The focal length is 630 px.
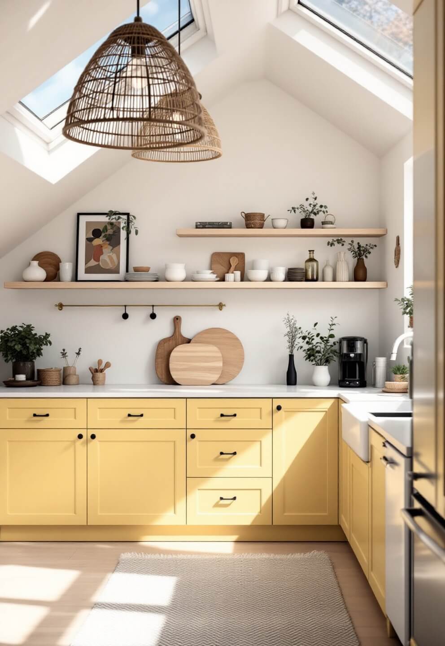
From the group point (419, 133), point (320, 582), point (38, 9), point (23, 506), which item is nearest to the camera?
point (419, 133)

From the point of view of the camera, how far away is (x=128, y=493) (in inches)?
149

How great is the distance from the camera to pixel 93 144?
2.03m

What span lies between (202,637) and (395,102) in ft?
9.60

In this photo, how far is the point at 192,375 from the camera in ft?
14.1

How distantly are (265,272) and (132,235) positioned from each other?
98 centimetres

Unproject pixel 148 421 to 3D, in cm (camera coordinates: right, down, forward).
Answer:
(-45, 59, 381)

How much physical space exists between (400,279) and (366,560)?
1774mm

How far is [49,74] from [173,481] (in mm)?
2327

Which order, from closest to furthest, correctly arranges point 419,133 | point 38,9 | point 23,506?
point 419,133 < point 38,9 < point 23,506

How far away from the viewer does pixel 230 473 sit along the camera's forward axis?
3.80m

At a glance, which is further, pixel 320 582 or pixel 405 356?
pixel 405 356

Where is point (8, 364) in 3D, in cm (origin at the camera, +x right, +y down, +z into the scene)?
(-149, 29, 439)

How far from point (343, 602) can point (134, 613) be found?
3.19 feet

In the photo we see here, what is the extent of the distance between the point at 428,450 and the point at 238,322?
8.85 ft

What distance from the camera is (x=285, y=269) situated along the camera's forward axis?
4359 millimetres

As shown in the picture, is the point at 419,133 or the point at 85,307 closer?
the point at 419,133

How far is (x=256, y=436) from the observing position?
3805mm

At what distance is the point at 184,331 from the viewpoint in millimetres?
4426

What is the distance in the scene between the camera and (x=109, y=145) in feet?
6.77

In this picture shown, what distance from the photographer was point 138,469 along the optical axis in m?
3.79

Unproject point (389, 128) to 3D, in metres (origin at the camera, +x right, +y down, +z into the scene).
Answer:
(1.02, -1.19, 3.86)
